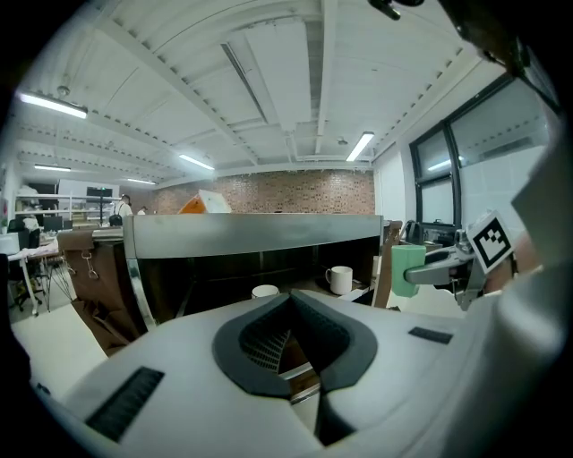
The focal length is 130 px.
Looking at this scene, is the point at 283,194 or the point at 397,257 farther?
the point at 283,194

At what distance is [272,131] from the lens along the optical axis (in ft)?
8.186

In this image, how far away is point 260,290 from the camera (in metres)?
0.369

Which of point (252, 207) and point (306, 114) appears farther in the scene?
point (252, 207)

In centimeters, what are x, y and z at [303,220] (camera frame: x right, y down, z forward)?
(3.8, -1.6, 30.7)

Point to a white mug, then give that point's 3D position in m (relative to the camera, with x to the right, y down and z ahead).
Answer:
(340, 279), at (0.198, 0.195, 0.466)

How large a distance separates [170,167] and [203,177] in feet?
4.242

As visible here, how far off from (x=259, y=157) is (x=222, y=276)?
12.900 ft

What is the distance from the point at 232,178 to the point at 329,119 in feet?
10.372

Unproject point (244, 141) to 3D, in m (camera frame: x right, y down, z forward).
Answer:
(-1.005, -2.031, 2.811)

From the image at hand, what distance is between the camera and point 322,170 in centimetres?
366.0

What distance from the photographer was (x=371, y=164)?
3368 millimetres

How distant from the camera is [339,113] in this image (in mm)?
1847

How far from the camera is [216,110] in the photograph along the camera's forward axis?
1.677 metres

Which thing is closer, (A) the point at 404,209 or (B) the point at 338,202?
(A) the point at 404,209

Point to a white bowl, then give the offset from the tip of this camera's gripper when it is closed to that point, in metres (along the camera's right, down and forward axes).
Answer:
(264, 291), offset (-0.075, 0.134, 0.261)

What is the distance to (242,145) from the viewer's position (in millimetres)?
2800

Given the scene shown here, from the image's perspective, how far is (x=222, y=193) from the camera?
3.981 m

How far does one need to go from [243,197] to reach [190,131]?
7.318 ft
